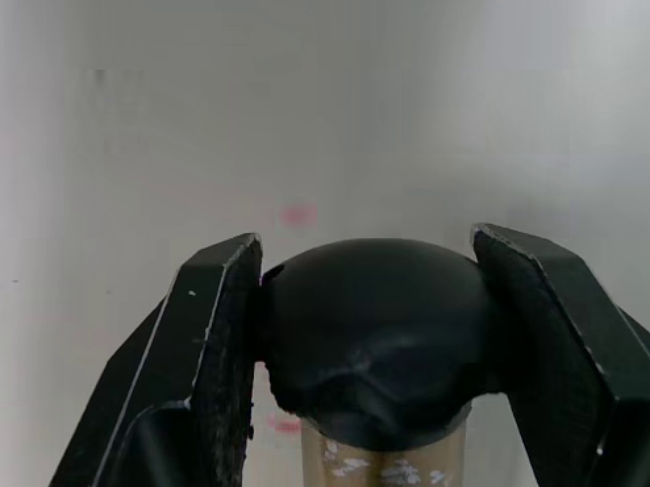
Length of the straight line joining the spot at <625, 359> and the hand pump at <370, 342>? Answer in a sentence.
The Euclidean distance from the spot at <625, 359> to the hand pump at <370, 342> measures 1.2 in.

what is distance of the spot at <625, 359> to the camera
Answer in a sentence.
The distance from the camera to the spot at <625, 359> is 2.4 in.

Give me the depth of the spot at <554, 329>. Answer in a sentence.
The photo places the spot at <554, 329> at a depth of 2.7 in.

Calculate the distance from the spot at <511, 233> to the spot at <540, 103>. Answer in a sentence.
A straight line from the spot at <511, 233> to the spot at <540, 103> would be 2.0 in long.

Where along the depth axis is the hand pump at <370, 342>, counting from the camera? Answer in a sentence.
Seen from the camera, the hand pump at <370, 342> lies at a depth of 2.8 in.

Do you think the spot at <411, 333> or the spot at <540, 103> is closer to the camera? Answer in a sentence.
Comparing the spot at <411, 333> and the spot at <540, 103>, the smaller distance from the camera belongs to the spot at <411, 333>.

